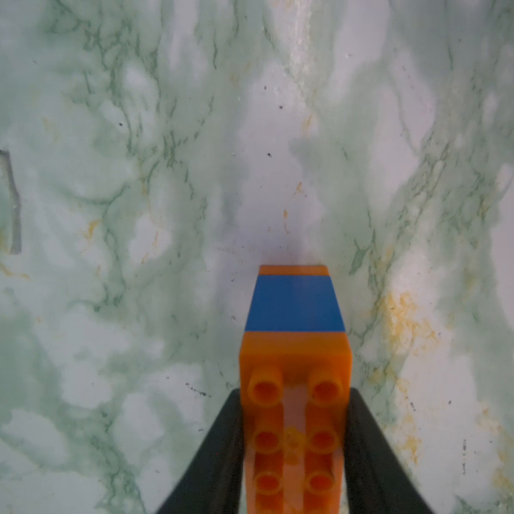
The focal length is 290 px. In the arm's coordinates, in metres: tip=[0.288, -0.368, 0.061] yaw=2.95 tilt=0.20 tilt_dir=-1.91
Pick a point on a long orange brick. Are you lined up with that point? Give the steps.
Long orange brick: pixel (293, 357)
Where the gripper would land: (288, 404)
Gap right in the picture: about 0.001 m
Gap up in the picture: about 0.027 m
Picture right, in the arm's axes = (cos(yaw), sin(yaw)) = (cos(2.95), sin(2.95)) = (-0.982, 0.190)
Picture up, in the arm's axes = (-sin(yaw), cos(yaw)) = (-0.190, -0.982)
Move = gap right * picture right + gap up * picture up = 0.001 * (-0.982, 0.190) + 0.027 * (-0.190, -0.982) = (-0.006, -0.026) m
Target = tip + move = (0.288, -0.368) + (-0.006, -0.026) = (0.282, -0.394) m
Distance to move = sqrt((-0.006)^2 + (-0.026)^2) = 0.027 m
Lined up (within 0.02 m)? 0.027 >= 0.02, so no
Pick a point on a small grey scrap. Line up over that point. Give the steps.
Small grey scrap: pixel (16, 223)
Where the gripper would land: (288, 404)
Gap right in the picture: about -0.112 m
Gap up in the picture: about 0.049 m
Picture right, in the arm's axes = (cos(yaw), sin(yaw)) = (cos(2.95), sin(2.95)) = (-0.982, 0.190)
Picture up, in the arm's axes = (-sin(yaw), cos(yaw)) = (-0.190, -0.982)
Move = gap right * picture right + gap up * picture up = -0.112 * (-0.982, 0.190) + 0.049 * (-0.190, -0.982) = (0.101, -0.069) m
Target = tip + move = (0.288, -0.368) + (0.101, -0.069) = (0.389, -0.437) m
Distance to move = sqrt(0.101^2 + (-0.069)^2) = 0.122 m
Lined up to begin with (within 0.02 m)? 0.122 >= 0.02, so no
